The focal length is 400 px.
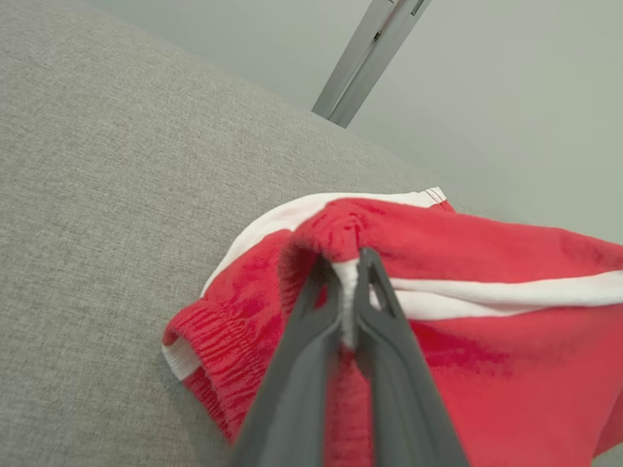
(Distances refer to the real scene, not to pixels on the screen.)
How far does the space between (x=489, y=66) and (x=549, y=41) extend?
0.10 meters

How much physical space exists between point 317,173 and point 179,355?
191 millimetres

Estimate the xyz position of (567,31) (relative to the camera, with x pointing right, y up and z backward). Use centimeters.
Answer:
(43.2, 34.2, -63.3)

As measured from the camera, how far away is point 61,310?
0.16 m

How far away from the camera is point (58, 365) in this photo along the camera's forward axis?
0.15 m

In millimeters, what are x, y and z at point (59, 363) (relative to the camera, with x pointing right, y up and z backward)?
(-92, -48, -147)

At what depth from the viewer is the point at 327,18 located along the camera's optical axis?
24.60 inches

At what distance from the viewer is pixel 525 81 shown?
68.9cm

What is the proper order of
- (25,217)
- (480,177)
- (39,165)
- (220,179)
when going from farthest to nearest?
1. (480,177)
2. (220,179)
3. (39,165)
4. (25,217)

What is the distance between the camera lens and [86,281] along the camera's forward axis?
0.17 meters

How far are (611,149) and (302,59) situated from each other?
0.66 meters

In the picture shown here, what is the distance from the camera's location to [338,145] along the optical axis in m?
0.38

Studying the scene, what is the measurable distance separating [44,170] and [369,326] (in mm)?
190

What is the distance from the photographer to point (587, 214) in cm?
89.4

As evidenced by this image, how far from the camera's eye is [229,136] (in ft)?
0.95

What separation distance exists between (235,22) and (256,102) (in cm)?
34.9

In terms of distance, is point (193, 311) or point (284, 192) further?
point (284, 192)

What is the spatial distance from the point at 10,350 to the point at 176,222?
0.09 meters

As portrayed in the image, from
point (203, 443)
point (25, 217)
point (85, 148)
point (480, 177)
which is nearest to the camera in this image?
point (203, 443)

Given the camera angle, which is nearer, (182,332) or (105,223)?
(182,332)

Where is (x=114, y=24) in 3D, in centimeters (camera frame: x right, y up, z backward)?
(-16.5, 17.5, -33.6)

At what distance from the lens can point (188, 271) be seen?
0.20 meters

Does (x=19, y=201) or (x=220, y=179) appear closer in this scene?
(x=19, y=201)
